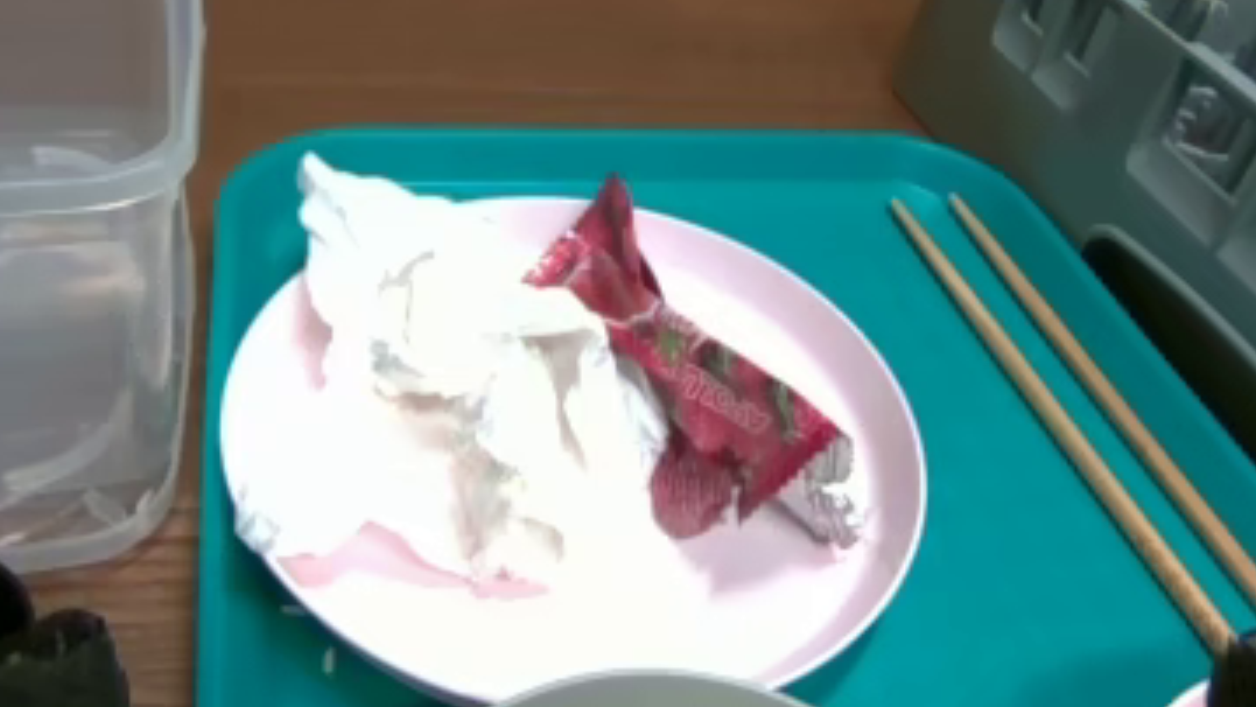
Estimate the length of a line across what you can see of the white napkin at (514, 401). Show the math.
True span ≈ 9.2 cm
Edges: (323, 364), (666, 432)
Apparent span = √((666 - 323)² + (432 - 364)²) = 350 px
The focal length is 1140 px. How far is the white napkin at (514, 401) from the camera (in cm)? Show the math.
Distance from the camera = focal length · true span / apparent span = 1140 · 9.2 / 350 = 30.0 cm
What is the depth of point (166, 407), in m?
0.26
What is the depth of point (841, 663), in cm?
28.2
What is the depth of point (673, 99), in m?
0.50
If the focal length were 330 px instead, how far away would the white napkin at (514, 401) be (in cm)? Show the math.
Distance from the camera = focal length · true span / apparent span = 330 · 9.2 / 350 = 8.7 cm
